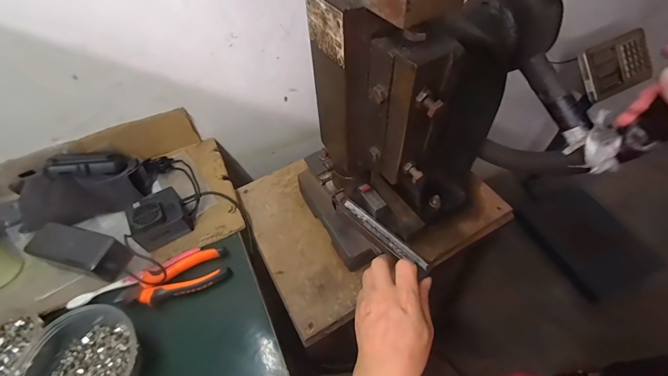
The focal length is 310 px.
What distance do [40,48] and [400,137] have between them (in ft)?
1.657

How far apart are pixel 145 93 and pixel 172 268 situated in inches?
11.75

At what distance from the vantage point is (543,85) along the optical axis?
0.374 m

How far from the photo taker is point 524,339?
1.001m

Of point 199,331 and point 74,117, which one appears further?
point 74,117

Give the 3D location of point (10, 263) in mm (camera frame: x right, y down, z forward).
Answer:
(-493, 115, 475)

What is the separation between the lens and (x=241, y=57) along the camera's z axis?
1.821 ft

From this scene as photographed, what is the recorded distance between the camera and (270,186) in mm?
580

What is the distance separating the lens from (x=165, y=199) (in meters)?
0.491

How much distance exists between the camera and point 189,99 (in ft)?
1.880

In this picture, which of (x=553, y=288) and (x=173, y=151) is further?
(x=553, y=288)

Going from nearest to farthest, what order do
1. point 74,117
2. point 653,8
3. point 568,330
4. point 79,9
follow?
point 79,9
point 74,117
point 653,8
point 568,330

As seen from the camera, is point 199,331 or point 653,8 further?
point 653,8

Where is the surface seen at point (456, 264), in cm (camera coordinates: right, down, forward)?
(44.1, 27.6, 112.3)

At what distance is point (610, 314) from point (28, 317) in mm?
1450

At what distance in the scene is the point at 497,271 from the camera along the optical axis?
1.107 m

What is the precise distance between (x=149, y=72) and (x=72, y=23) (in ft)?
0.354

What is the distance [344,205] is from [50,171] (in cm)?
46.8

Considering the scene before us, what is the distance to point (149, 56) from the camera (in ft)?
1.593

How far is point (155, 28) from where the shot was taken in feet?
1.515

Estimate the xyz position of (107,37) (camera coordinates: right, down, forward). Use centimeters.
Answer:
(-32.0, -21.3, 44.0)

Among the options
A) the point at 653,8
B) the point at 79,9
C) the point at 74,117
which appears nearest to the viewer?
the point at 79,9

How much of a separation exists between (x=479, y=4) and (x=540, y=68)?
0.109 metres
